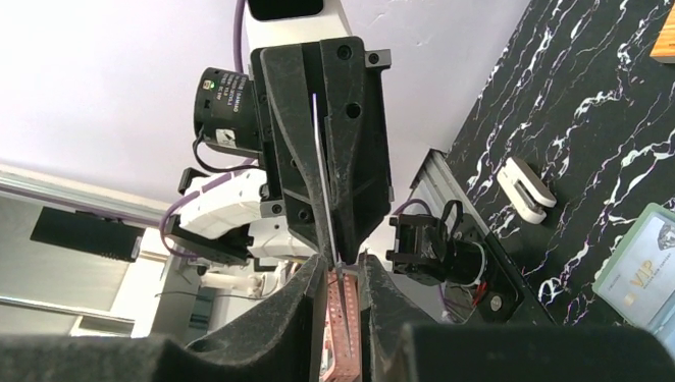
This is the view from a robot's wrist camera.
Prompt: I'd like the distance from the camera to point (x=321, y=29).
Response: 9.7 inches.

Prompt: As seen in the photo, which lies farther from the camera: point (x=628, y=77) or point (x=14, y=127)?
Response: Point (x=14, y=127).

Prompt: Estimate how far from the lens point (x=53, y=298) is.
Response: 118.6 inches.

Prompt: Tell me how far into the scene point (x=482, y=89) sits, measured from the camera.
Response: 29.9 inches.

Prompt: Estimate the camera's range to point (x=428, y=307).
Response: 28.9 inches.

